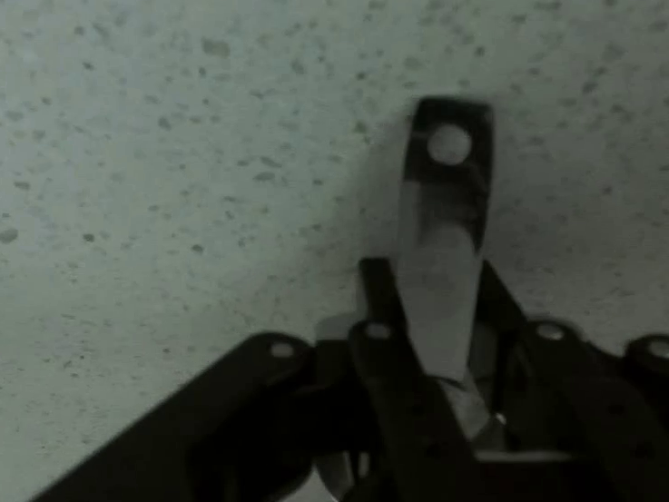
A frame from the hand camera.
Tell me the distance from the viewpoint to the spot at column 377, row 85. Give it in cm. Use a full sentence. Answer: From the viewpoint of this photo, the spot at column 377, row 85 is 12.8 cm away.
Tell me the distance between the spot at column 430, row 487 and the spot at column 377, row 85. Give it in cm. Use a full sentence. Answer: A straight line from the spot at column 430, row 487 to the spot at column 377, row 85 would be 7.7 cm long.
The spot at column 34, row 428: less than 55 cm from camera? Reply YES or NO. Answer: YES.
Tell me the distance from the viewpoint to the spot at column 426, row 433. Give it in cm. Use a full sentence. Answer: The estimated depth of the spot at column 426, row 433 from the camera is 9.2 cm.
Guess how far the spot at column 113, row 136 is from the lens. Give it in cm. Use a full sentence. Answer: From the lens, the spot at column 113, row 136 is about 13.8 cm away.
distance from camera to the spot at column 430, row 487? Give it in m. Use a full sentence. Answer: In this image, the depth of the spot at column 430, row 487 is roughly 0.080 m.
